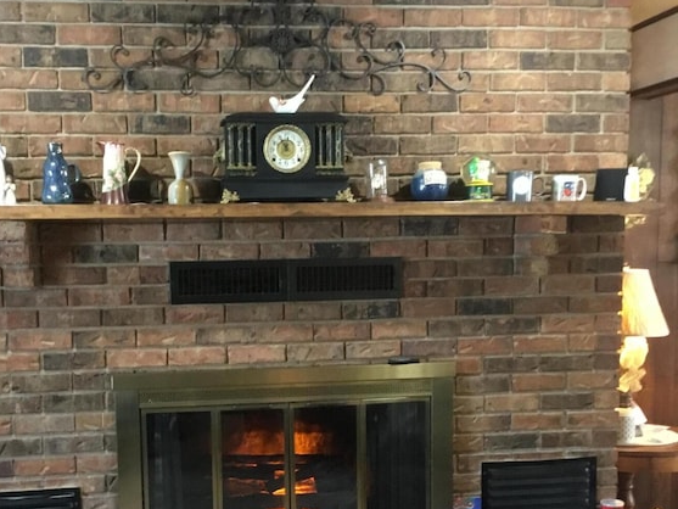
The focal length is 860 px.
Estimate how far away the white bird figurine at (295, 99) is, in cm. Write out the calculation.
Edge pixels: (268, 103), (315, 79)
Actual size ≈ 16.7 cm
Size in pixels = √((315 - 268)² + (103 - 79)²) = 53 px
Depth = focal length · actual size / size in pixels = 860 · 16.7 / 53 = 271.0 cm
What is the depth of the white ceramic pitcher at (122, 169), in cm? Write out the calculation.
Edge pixels: (118, 141), (120, 205)
Actual size ≈ 19.4 cm
Size in pixels = √((120 - 118)² + (205 - 141)²) = 64 px
Depth = focal length · actual size / size in pixels = 860 · 19.4 / 64 = 260.7 cm
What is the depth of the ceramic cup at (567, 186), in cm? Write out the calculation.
Edge pixels: (551, 188), (587, 188)
Actual size ≈ 11.6 cm
Size in pixels = 587 - 551 = 36 px
Depth = focal length · actual size / size in pixels = 860 · 11.6 / 36 = 277.1 cm
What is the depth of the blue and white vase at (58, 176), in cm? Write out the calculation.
Edge pixels: (57, 141), (56, 204)
Actual size ≈ 19.1 cm
Size in pixels = √((57 - 56)² + (204 - 141)²) = 63 px
Depth = focal length · actual size / size in pixels = 860 · 19.1 / 63 = 260.7 cm
